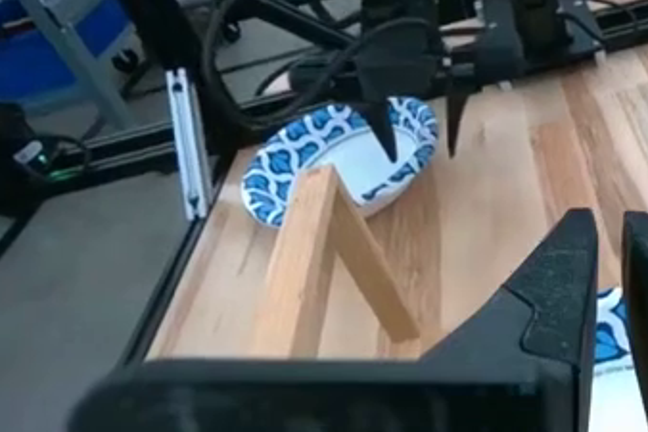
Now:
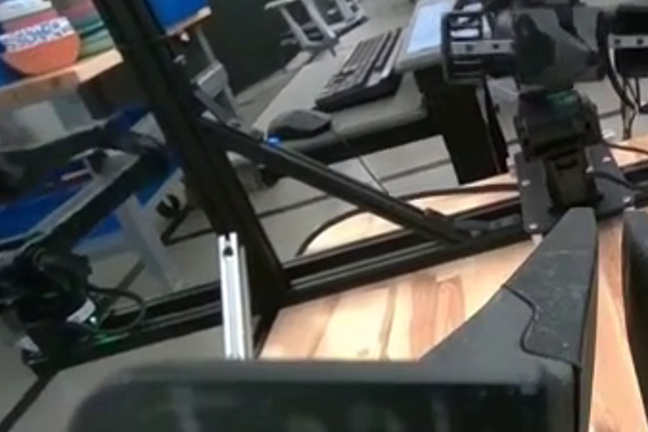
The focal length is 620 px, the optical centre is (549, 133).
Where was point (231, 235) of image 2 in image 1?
[179, 70]
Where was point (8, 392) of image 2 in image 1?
out of view
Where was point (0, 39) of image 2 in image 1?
out of view
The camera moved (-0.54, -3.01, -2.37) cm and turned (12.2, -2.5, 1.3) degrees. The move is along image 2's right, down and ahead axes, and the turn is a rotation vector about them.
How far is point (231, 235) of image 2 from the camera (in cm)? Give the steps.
Same point in image 1: (179, 70)
Lens distortion: small
Without the rotation = (179, 70) rotated by (-12.2, 2.5, -1.3) degrees = (214, 210)
Shift in y = 210 - 235 = -25 px
Pixels from centre = 210 - 133 = 77 px
Depth = (focal length * move down - pixels from centre * move ahead) / shift = (620 * (-3.01) - 77 * (-2.37)) / (-25) = (-1866.2 - (-182.49)) / (-25) = -1683.71 / (-25) = 67.3 cm
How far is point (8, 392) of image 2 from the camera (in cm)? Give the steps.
Same point in image 1: out of view, so can't triangulate
Estimated depth ~ 226.3 cm
